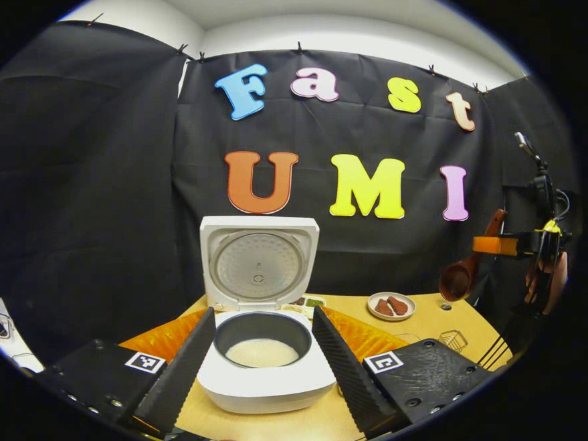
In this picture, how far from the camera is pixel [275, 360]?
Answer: 36.4cm.
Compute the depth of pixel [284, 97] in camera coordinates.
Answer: 81.9cm.
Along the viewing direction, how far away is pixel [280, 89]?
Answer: 81.1cm.
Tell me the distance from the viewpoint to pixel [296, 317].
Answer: 43.4cm.
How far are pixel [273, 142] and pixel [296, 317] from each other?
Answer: 75.2cm.
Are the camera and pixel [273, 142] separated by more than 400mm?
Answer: Yes.
